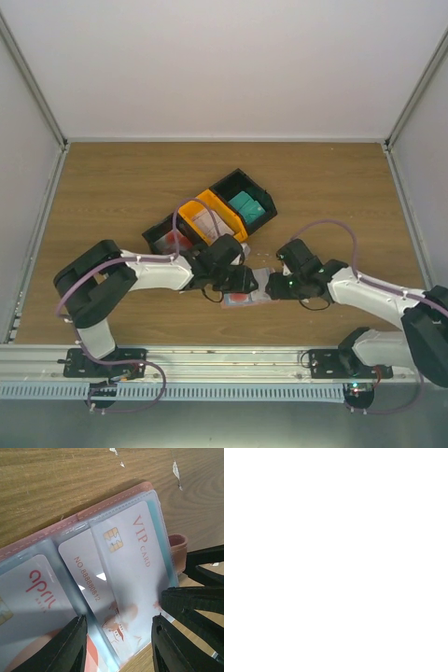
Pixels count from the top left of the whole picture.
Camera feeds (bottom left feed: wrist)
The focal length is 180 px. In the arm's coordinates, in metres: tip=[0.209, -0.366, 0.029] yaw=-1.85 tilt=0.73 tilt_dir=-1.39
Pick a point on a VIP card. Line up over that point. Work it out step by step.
VIP card: at (132, 565)
Going straight down, the gripper lands at: (107, 620)
Gap right in the picture ~ 0.015 m
Gap up in the picture ~ 0.031 m
Picture right, in the arm's axes = (cos(yaw), sin(yaw)) = (cos(-1.85), sin(-1.85)) = (-0.276, -0.961)
Picture up, in the arm's axes = (-sin(yaw), cos(yaw)) = (0.961, -0.276)
Move = gap right * picture right + gap up * picture up = 0.015 * (-0.276, -0.961) + 0.031 * (0.961, -0.276) = (0.026, -0.023) m
Goal = tip + move = (0.209, -0.366) + (0.026, -0.023) = (0.235, -0.389) m
Length of the move = sqrt(0.026**2 + (-0.023)**2) = 0.035 m
Lined up before the move (within 0.02 m)? 0.035 >= 0.02, so no
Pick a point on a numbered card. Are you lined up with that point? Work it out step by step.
Numbered card: at (83, 581)
Going straight down, the gripper lands at: (107, 620)
Gap right in the picture ~ -0.015 m
Gap up in the picture ~ 0.026 m
Picture right, in the arm's axes = (cos(yaw), sin(yaw)) = (cos(-1.85), sin(-1.85)) = (-0.276, -0.961)
Picture up, in the arm's axes = (-sin(yaw), cos(yaw)) = (0.961, -0.276)
Move = gap right * picture right + gap up * picture up = -0.015 * (-0.276, -0.961) + 0.026 * (0.961, -0.276) = (0.029, 0.007) m
Goal = tip + move = (0.209, -0.366) + (0.029, 0.007) = (0.238, -0.359) m
Length of the move = sqrt(0.029**2 + 0.007**2) = 0.030 m
Lined up (within 0.02 m)? 0.030 >= 0.02, so no
